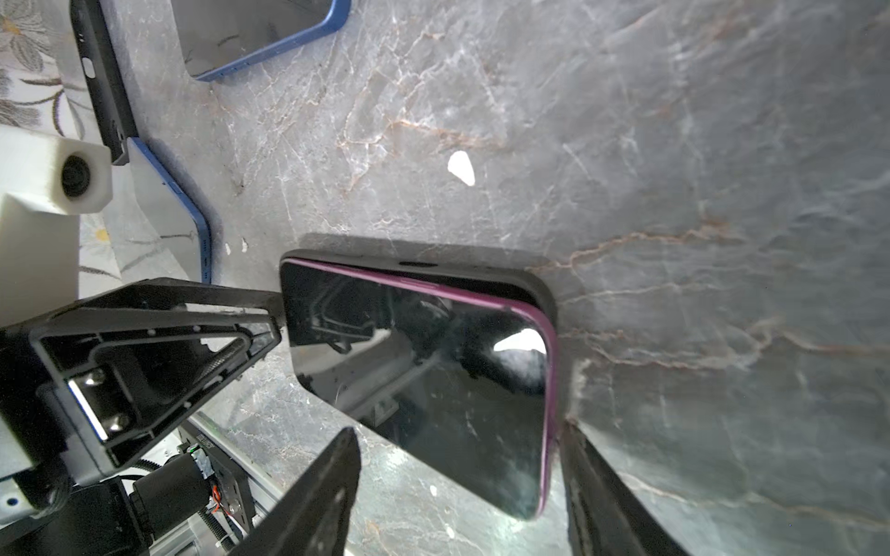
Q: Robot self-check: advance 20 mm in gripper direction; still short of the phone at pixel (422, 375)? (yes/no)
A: Yes
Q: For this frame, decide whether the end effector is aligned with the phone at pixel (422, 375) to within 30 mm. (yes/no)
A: Yes
